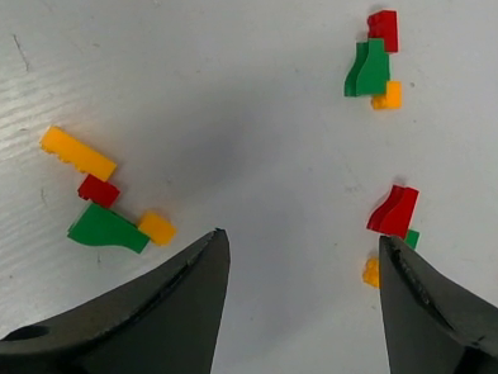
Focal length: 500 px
Does the red lego @ (93, 189) have to move left or right to be centred horizontally in the picture?
1: left
2: right
2
Toward which side of the image, left or right, must the green lego @ (99, 227) move to be horizontally centred?
1: right
2: left
1
